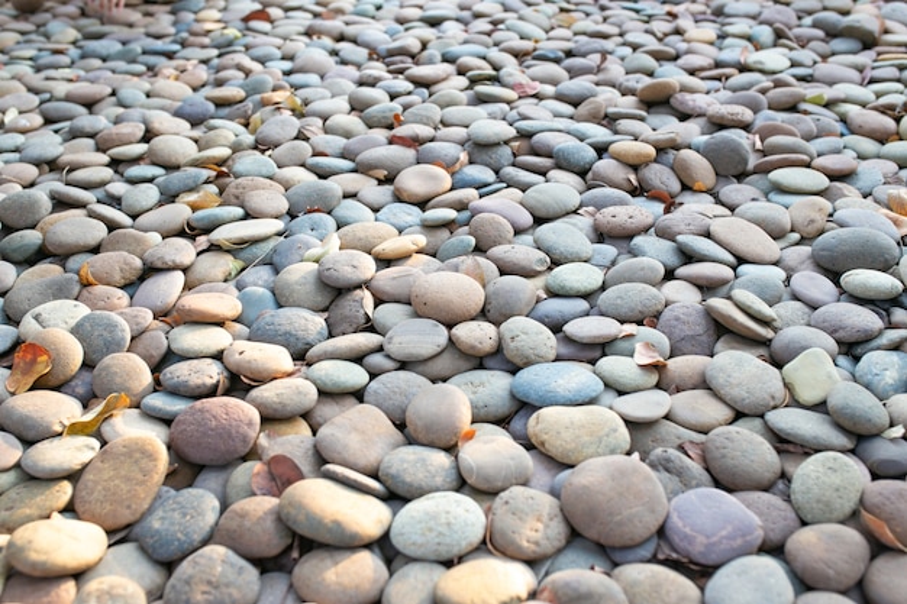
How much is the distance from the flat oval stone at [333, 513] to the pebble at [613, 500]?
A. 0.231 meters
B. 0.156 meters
B. 0.156 meters
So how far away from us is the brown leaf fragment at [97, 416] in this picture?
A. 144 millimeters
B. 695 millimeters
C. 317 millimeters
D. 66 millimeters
B. 695 millimeters
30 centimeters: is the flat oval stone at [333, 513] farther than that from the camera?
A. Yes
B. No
A. Yes
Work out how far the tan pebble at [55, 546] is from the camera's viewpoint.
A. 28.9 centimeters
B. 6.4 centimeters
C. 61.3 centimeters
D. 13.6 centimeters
C. 61.3 centimeters
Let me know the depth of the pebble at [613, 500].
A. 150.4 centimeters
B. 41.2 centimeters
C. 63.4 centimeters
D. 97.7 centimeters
C. 63.4 centimeters
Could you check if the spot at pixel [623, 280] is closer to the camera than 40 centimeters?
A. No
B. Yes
A. No
